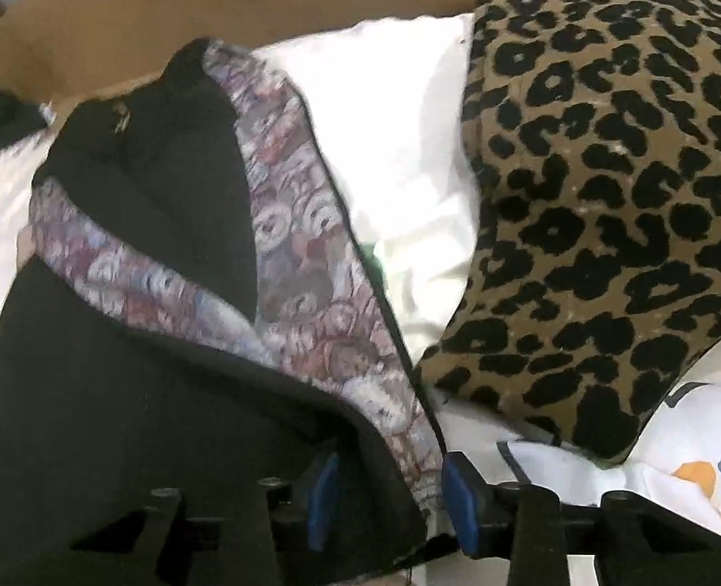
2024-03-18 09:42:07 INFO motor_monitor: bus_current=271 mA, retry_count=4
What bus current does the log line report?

The log line reports a bus current of 271 mA.

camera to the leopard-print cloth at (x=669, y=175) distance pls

The camera is 6.1 inches from the leopard-print cloth at (x=669, y=175).

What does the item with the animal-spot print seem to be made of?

Soft fabric

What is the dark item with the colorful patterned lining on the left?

A piece of black clothing

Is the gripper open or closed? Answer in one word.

Open

